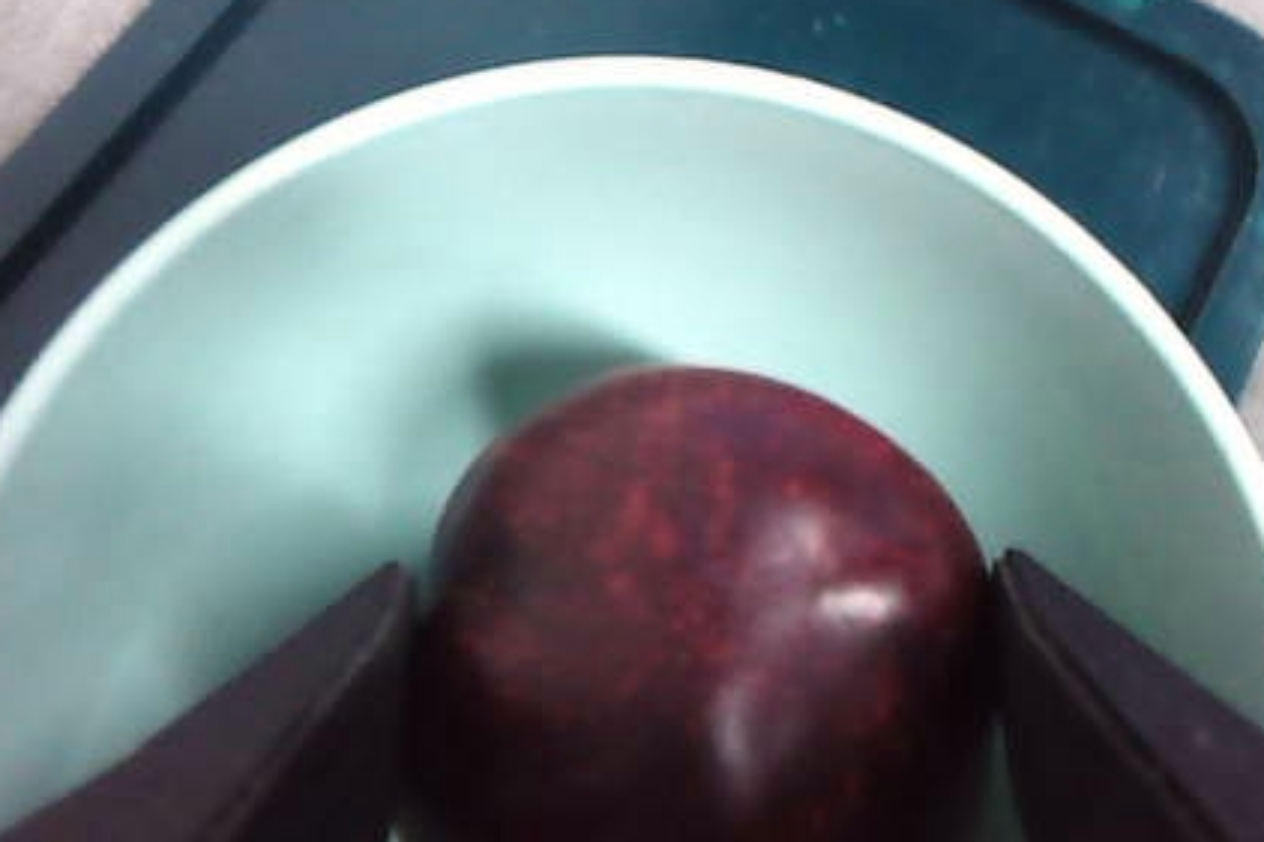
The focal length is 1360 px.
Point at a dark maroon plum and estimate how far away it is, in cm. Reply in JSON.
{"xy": [702, 690], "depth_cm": 10.0}
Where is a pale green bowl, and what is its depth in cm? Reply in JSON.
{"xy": [714, 214], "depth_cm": 15.3}
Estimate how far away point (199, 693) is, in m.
0.14
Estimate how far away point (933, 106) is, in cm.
20.9
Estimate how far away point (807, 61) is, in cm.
21.1
